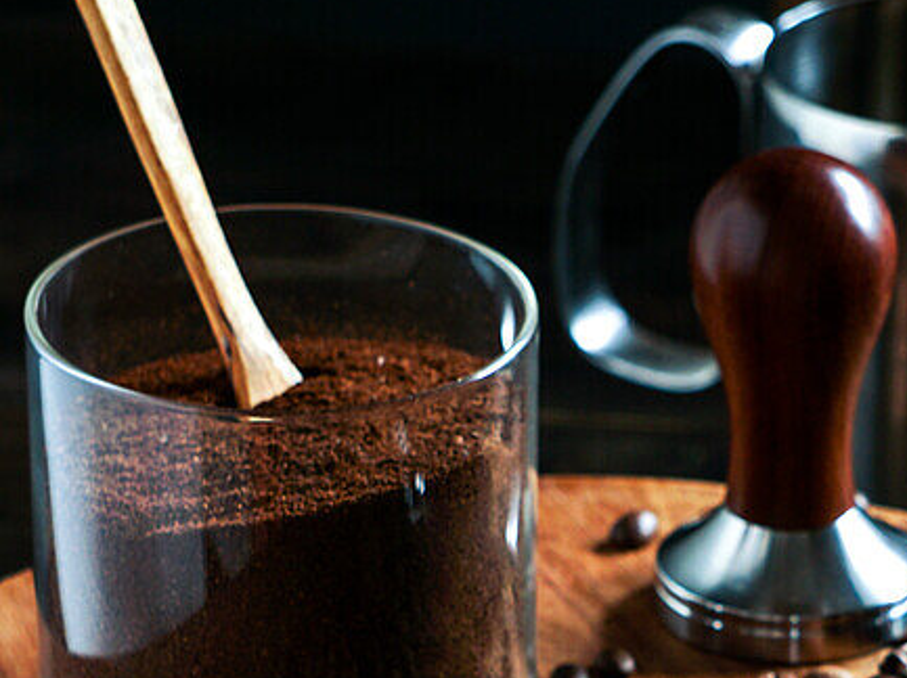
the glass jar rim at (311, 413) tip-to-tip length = 9.9 centimetres
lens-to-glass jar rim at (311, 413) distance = 78.2 centimetres
